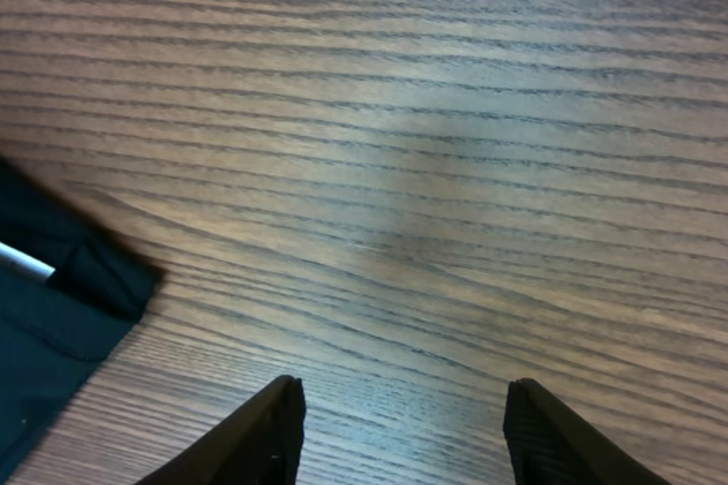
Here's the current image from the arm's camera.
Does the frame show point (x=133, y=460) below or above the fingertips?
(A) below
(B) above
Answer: A
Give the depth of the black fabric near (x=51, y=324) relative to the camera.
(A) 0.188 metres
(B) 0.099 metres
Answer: A
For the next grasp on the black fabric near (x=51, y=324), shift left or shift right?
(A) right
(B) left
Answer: B
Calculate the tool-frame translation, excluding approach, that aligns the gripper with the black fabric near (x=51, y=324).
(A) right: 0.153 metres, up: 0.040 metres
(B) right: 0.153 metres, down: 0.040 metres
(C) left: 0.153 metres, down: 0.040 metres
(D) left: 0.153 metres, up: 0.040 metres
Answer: C
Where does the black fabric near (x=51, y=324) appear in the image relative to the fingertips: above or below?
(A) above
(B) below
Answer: A
